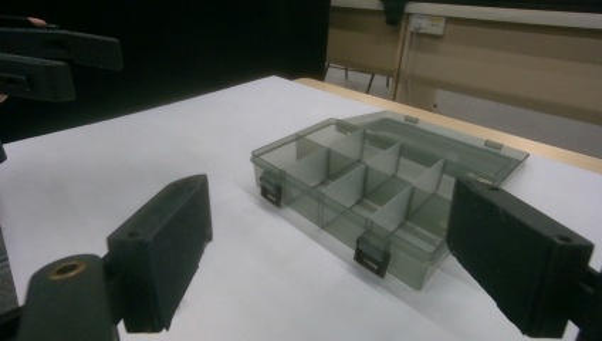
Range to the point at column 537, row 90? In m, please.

It's roughly 1.342 metres from the lens.

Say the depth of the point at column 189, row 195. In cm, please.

Looks like 8.0 centimetres.

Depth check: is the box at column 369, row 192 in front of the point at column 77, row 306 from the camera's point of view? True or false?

False

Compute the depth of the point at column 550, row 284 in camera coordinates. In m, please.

0.064 metres.

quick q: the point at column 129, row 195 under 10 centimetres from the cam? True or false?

False

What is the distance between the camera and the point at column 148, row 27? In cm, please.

It's about 76.9 centimetres away.

